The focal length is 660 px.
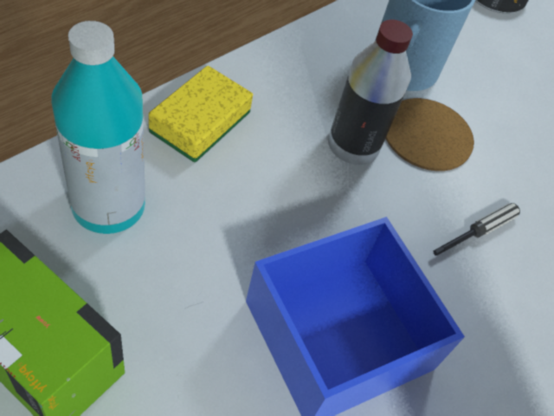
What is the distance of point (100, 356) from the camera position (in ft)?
1.518

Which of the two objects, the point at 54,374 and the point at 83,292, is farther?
the point at 83,292

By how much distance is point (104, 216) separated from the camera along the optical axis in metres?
0.575

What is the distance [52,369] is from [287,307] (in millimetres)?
211

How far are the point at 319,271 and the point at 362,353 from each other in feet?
0.260

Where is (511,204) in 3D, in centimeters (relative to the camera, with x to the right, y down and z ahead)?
(23.7, -0.3, 67.0)

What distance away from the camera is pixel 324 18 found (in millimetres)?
818

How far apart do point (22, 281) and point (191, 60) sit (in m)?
1.644

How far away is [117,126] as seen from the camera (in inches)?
19.28

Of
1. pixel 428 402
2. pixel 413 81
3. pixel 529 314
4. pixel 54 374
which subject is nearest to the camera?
pixel 54 374

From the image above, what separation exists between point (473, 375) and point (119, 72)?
1.266 ft

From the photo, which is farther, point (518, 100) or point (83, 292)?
point (518, 100)

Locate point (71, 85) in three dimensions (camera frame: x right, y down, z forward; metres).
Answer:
(-0.147, -0.088, 0.473)

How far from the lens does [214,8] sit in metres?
2.195

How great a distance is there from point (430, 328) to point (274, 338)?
130mm

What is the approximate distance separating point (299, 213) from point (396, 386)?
18.7cm

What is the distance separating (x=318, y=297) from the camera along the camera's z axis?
59.0 centimetres

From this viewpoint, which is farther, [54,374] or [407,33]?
[407,33]

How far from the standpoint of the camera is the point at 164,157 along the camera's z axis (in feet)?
2.161

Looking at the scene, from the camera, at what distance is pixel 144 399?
0.519 m

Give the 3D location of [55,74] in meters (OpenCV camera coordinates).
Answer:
(-0.644, -0.389, 1.924)

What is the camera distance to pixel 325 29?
0.806 m

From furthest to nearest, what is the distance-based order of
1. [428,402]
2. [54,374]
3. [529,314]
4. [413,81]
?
1. [413,81]
2. [529,314]
3. [428,402]
4. [54,374]
